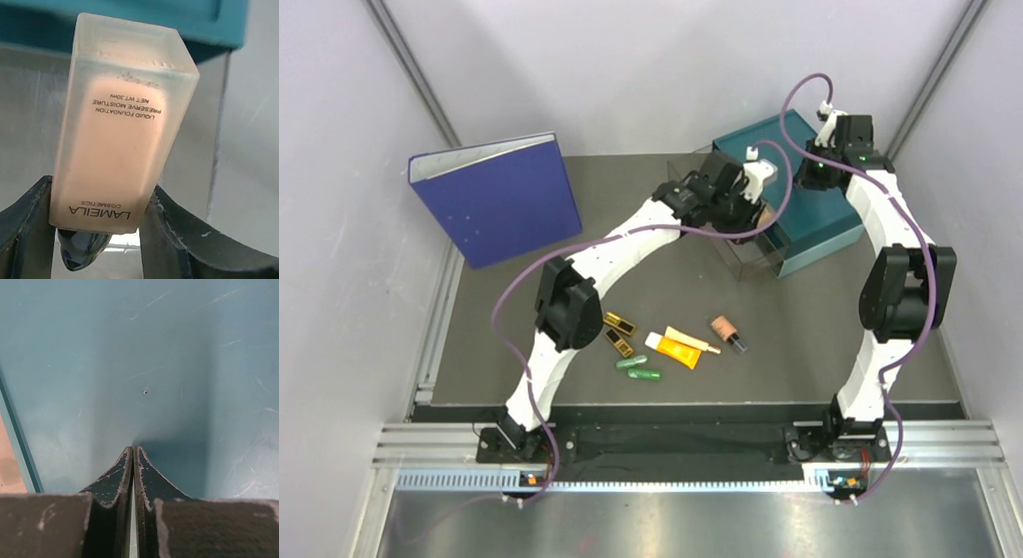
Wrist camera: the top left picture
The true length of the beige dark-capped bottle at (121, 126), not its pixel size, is 2.9 in.
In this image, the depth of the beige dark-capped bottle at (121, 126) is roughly 3.9 in.
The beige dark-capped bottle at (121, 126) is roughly 1.3 in across.
